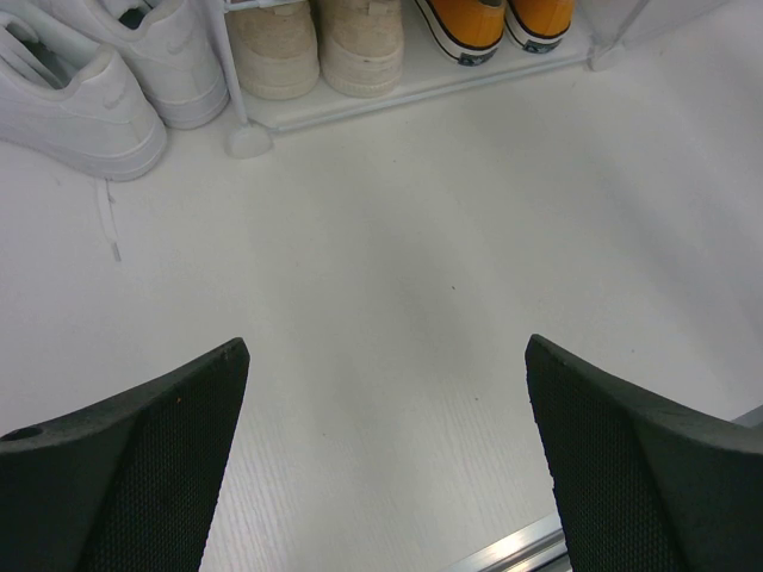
Q1. How far ahead of your fingertips is the shoe @ <75, 106>, counting only the way the gripper faces?
A1. Approx. 23.3 centimetres.

Q2. How far does the TCP still need to travel forward to reach the level of the sneaker @ <467, 26>?
A2. Approx. 39.6 centimetres.

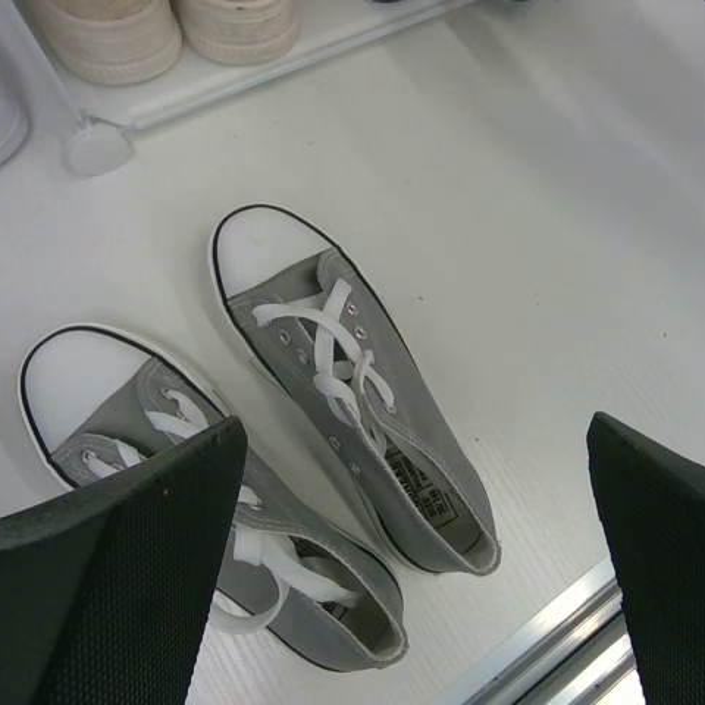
Q3. How far ahead of your fingertips is the sneaker @ <113, 43>, counting only the way the gripper faces?
A3. Approx. 28.8 centimetres.

Q4. How far does the TCP still need to travel forward to reach the level of the shoe @ <313, 323>?
A4. Approx. 12.9 centimetres.

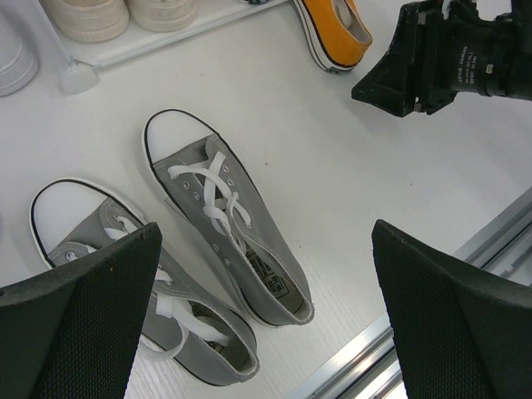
Q5. How far ahead of your fingertips is the sneaker @ <338, 36>, counting only the way the gripper faces?
A5. Approx. 32.1 centimetres.

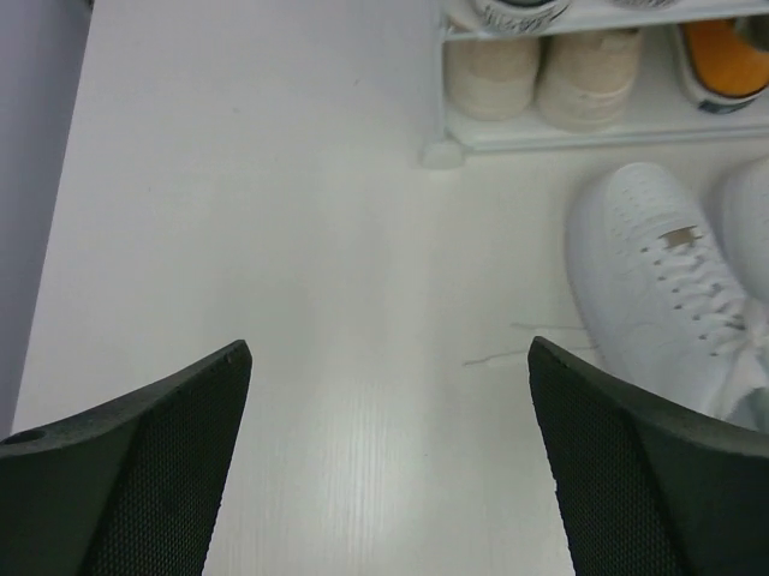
Q6. How far ahead of your fingertips is the sneaker @ <591, 69>, counting only the way the gripper faces?
A6. Approx. 29.3 centimetres.

